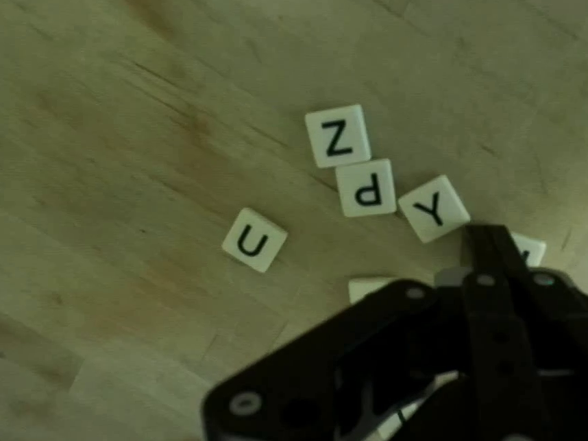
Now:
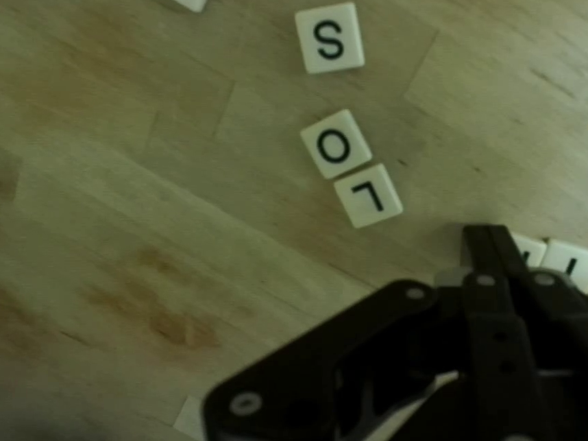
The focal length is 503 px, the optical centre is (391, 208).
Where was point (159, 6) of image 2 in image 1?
[229, 261]
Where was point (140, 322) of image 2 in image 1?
out of view
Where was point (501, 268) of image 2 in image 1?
on the gripper
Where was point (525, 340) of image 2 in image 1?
on the gripper
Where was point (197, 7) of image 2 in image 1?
[264, 271]
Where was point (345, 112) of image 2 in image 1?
hidden
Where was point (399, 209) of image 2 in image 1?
hidden
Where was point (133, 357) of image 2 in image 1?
out of view
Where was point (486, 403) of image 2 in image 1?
on the gripper
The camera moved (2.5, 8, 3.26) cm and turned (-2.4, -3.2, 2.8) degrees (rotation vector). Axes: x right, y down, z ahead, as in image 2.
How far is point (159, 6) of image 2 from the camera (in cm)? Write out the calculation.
Match in image 1: (229, 261)
Lens distortion: small
With the camera's turn undone = (229, 261) rotated by (2.4, 3.2, -2.8) degrees = (262, 246)
Parallax in y = 246 - 6 = 240 px
Pixels from centre = 246 - 208 = 38 px
Depth = (focal length × move down - pixels from centre × move ahead) / parallax = (503 × 8 - 38 × 3.26) / 240 = (4024 - 123.88) / 240 = 3900.12 / 240 = 16.3 cm
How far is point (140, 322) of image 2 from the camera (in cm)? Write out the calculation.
Match in image 1: out of view, so can't triangulate
Estimated depth ≈ 21.4 cm
